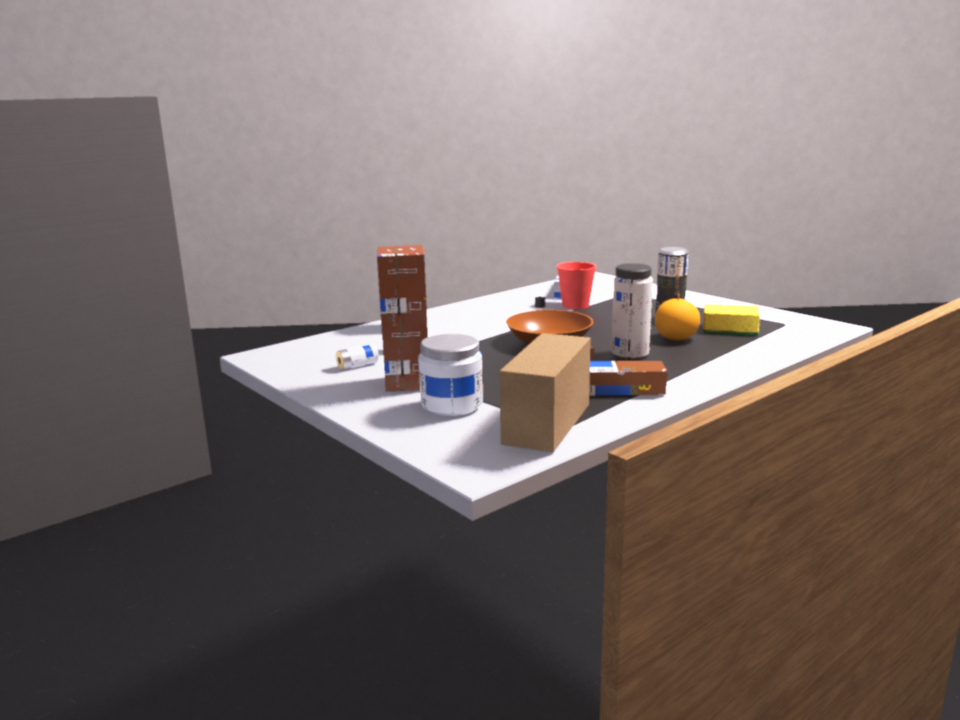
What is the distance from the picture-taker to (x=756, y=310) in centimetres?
140.3

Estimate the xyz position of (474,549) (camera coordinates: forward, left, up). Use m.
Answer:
(2.509, 0.017, -0.593)

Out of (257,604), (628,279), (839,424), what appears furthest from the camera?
(257,604)

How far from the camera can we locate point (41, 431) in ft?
8.58

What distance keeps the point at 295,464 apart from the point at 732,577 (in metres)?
2.48

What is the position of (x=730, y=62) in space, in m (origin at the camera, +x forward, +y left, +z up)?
(4.595, -1.435, 1.704)

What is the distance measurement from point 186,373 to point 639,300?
209.5cm

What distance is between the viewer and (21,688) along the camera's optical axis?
1.97 metres

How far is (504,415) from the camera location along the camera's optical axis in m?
0.98

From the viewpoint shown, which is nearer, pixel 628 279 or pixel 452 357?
pixel 452 357

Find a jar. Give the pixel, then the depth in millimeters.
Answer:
(450,374), 1060 millimeters

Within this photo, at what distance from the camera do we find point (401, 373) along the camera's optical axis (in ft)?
3.84

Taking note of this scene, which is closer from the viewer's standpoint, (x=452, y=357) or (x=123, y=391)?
(x=452, y=357)

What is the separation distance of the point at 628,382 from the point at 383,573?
1.48 m

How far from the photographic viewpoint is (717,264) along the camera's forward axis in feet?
16.32

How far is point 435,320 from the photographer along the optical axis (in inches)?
60.76

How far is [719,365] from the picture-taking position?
4.139ft

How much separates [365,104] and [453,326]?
11.242ft
